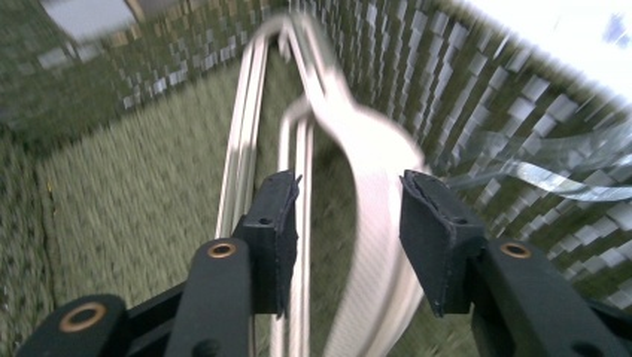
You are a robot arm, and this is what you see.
the depth at the surface at (x=401, y=338)? Give it in inches. Answer in a sentence.

In this image, the depth of the surface at (x=401, y=338) is roughly 6.9 in.

Camera distance of the surface at (x=297, y=136)? Give it in inches. Answer in a sentence.

Seen from the camera, the surface at (x=297, y=136) lies at a depth of 9.7 in.

Where along the depth axis is the surface at (x=550, y=330), counting from the camera? Give it in inches. Answer in a sentence.

From the lens, the surface at (x=550, y=330) is about 1.9 in away.

how much farther is the surface at (x=188, y=253) compared to the surface at (x=90, y=322)
Give it in inches. Answer in a sentence.

The offset in depth of the surface at (x=188, y=253) relative to the surface at (x=90, y=322) is 6.3 in.

What's the camera depth reading for the surface at (x=105, y=333)? Give it in inches. Tell me briefly.

The scene depth at the surface at (x=105, y=333) is 2.0 in.

Find the real distance, not the image one, between the surface at (x=550, y=330) and the surface at (x=105, y=333). Give it in inches. Answer in a sentence.

In the real scene, the surface at (x=550, y=330) and the surface at (x=105, y=333) are separated by 2.7 in, point to point.

If I'm looking through this camera, how far away is the surface at (x=78, y=54)? Give it in inches. Answer in a sentence.

The surface at (x=78, y=54) appears at a camera distance of 9.1 in.

